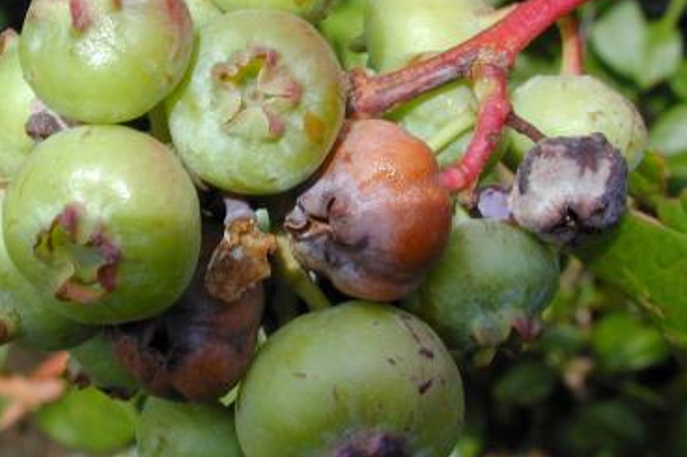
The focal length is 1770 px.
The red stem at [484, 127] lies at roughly 5 inches from the camera.
